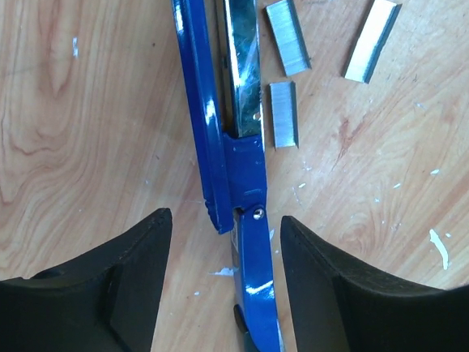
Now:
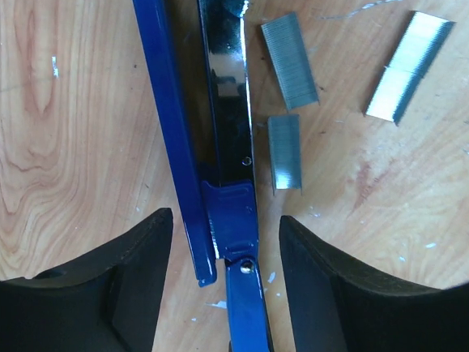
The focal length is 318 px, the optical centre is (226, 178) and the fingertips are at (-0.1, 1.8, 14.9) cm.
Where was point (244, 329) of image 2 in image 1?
[256, 279]
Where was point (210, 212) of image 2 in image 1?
[229, 161]
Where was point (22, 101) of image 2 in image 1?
[36, 82]
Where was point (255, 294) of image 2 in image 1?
[267, 237]
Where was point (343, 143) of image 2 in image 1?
[328, 102]
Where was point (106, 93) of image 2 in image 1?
[124, 70]
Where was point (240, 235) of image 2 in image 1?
[253, 184]
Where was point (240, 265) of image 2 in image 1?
[253, 212]
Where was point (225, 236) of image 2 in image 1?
[241, 184]
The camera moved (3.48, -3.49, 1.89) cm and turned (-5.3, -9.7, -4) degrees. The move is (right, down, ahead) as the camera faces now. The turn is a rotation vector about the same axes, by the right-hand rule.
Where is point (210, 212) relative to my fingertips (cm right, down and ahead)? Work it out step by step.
Same point in image 1: (229, 161)
Lens distortion: small
With the camera's turn undone = (229, 161) rotated by (5.3, 9.7, 4) degrees = (286, 133)
Parallax in y = 133 - 212 = -79 px
Pixels from centre = 133 - 178 = -45 px
Depth = (focal length * move down - pixels from centre * move ahead) / parallax = (318 * (-3.49) - (-45) * 1.89) / (-79) = (-1109.82 - (-85.05)) / (-79) = -1024.77 / (-79) = 13.0 cm
Right of the camera = (x - centre x) * depth / focal length = (210 - 226) * 13.0 / 318 = -0.7 cm
Down from the camera = (y - centre y) * depth / focal length = (212 - 178) * 13.0 / 318 = 1.4 cm
Offset = (right, down, depth) - fingertips = (-0.7, 1.4, 13.0) - (-0.1, 1.8, 14.9) = (-0.6, -0.4, -1.9) cm
Would closing now pinch that exact spot? no
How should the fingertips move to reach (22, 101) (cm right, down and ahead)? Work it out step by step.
Same point in image 1: (36, 82)
Lens distortion: small
With the camera's turn undone = (36, 82) rotated by (5.3, 9.7, 4) degrees = (106, 47)
Parallax in x = 106 - 22 = 84 px
Pixels from centre = 106 - 226 = -120 px
Depth = (focal length * move right - pixels from centre * move ahead) / parallax = (318 * 3.48 - (-120) * 1.89) / 84 = (1106.64 - (-226.8)) / 84 = 1333.44 / 84 = 15.9 cm
Right of the camera = (x - centre x) * depth / focal length = (22 - 226) * 15.9 / 318 = -10.2 cm
Down from the camera = (y - centre y) * depth / focal length = (101 - 178) * 15.9 / 318 = -3.8 cm
Offset = (right, down, depth) - fingertips = (-10.2, -3.8, 15.9) - (-0.1, 1.8, 14.9) = (-10.1, -5.6, 1.0) cm
Would closing now pinch that exact spot? no
